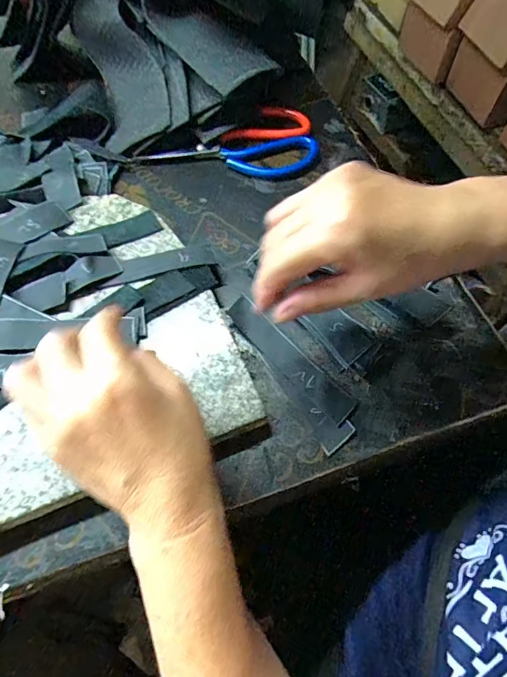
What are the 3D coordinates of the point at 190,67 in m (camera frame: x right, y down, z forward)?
(-0.063, -0.269, 0.417)

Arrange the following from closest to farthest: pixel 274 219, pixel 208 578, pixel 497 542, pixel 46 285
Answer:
pixel 208 578 < pixel 274 219 < pixel 497 542 < pixel 46 285

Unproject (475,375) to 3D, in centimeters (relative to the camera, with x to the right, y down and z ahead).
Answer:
(16.9, 2.8, 31.8)

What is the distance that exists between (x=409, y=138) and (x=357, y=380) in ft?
3.749

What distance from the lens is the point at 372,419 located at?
0.301 meters

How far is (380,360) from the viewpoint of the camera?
1.048 ft

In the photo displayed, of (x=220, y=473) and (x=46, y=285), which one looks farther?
(x=46, y=285)

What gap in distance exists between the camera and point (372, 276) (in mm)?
225

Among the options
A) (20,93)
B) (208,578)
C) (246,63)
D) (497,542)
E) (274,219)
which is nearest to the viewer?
(208,578)

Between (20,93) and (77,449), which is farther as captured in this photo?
(20,93)

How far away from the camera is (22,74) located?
0.511m

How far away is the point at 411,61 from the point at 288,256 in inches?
41.07

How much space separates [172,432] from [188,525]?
0.155 ft

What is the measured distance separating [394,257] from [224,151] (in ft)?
0.960

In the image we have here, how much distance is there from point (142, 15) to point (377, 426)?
452mm

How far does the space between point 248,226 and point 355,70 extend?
1.165m

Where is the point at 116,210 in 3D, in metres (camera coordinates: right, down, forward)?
(-0.127, -0.119, 0.387)

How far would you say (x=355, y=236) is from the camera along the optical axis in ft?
0.674

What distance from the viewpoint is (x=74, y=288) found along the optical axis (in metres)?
0.334

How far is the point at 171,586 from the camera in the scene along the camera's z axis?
20.9cm

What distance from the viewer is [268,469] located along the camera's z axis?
0.289 meters

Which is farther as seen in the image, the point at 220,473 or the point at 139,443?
the point at 220,473

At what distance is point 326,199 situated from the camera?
0.218 metres
